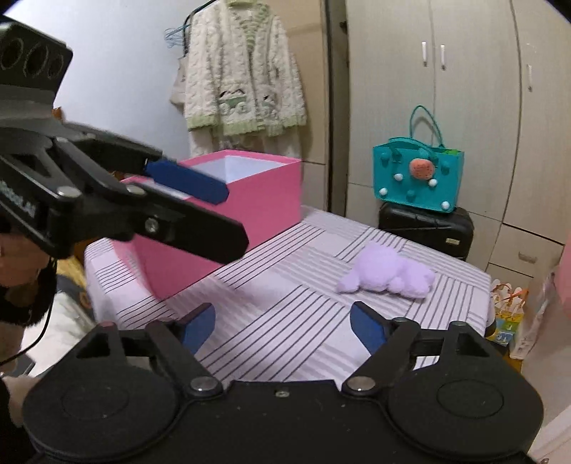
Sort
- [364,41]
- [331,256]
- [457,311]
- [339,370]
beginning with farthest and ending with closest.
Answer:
[364,41]
[331,256]
[457,311]
[339,370]

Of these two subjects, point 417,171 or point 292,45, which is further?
point 292,45

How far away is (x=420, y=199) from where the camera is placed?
0.780 meters

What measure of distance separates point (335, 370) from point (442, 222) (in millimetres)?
731

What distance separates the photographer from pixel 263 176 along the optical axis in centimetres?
35.0

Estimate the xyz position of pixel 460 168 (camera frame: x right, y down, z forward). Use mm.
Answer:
(609, -265, 726)

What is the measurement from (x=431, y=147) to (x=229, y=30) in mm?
878

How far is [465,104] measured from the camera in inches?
26.55

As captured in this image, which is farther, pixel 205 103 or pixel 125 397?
pixel 205 103

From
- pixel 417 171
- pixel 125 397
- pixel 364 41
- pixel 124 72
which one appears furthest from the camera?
pixel 124 72

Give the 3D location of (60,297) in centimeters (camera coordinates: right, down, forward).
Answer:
(-67.7, 15.5, 59.5)

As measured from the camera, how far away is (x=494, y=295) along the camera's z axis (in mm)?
819

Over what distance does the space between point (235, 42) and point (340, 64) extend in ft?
1.744

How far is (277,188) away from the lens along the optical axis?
38.2 centimetres

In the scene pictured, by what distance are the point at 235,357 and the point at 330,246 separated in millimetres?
223

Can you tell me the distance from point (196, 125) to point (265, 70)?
40.5cm

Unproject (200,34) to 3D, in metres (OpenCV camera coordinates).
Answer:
(-0.306, -0.806, 0.737)

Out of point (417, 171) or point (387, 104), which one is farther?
point (387, 104)

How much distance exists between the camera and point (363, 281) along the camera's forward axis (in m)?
0.284

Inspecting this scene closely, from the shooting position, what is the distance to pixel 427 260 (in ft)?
1.128

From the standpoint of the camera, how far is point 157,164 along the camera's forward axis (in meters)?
0.153

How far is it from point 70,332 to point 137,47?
142.1 cm

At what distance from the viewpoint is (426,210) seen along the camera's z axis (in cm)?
78.7
